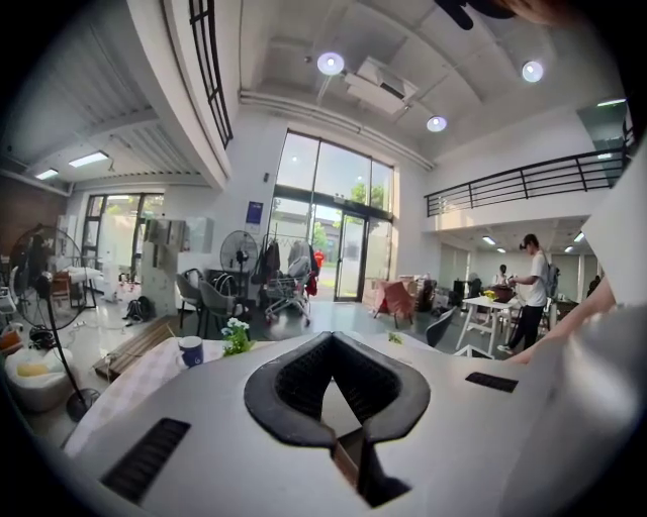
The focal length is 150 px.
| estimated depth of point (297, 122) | 3.24 m |
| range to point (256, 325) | 2.15 m |
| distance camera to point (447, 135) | 3.53 m |
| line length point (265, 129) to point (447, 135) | 5.66 m |
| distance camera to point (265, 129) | 2.98 m |
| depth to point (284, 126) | 3.16 m |
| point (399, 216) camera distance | 4.43 m |
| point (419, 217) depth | 4.74 m |
